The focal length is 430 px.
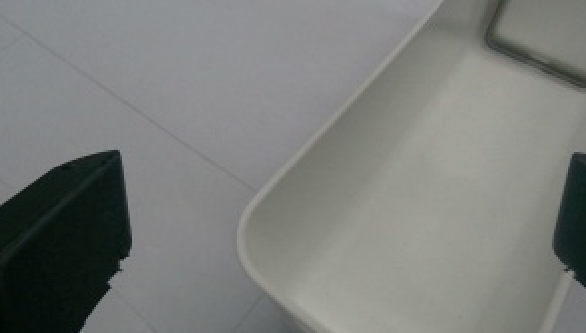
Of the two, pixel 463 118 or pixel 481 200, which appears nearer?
pixel 481 200

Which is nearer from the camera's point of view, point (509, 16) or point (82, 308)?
point (82, 308)

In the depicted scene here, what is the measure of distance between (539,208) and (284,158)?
15.4 cm

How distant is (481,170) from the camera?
262mm

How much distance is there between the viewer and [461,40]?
11.57 inches

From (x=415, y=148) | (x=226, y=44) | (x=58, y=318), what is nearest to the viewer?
(x=58, y=318)

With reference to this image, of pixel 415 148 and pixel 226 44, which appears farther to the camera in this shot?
pixel 226 44

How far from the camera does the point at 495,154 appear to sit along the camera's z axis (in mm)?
267

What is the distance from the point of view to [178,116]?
305 mm

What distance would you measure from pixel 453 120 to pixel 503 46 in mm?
77

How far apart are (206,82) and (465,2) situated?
18.4 centimetres

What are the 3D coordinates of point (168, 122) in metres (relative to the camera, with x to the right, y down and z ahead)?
(-0.087, -0.031, 0.303)

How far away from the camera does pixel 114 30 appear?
359 mm

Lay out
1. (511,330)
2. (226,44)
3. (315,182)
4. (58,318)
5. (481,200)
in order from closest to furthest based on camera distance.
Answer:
(58,318), (315,182), (511,330), (481,200), (226,44)

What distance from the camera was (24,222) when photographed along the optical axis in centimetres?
6.3

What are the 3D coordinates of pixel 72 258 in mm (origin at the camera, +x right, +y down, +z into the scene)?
(-36, 15, 72)

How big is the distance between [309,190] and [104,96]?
0.671 feet

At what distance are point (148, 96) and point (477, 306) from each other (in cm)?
25.3

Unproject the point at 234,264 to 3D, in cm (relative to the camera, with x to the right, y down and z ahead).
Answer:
(-3.3, 5.4, 24.6)

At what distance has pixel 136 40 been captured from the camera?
0.350m

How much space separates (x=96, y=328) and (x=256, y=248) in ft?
0.407

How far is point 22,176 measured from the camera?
0.943ft

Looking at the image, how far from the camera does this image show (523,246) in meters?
0.239
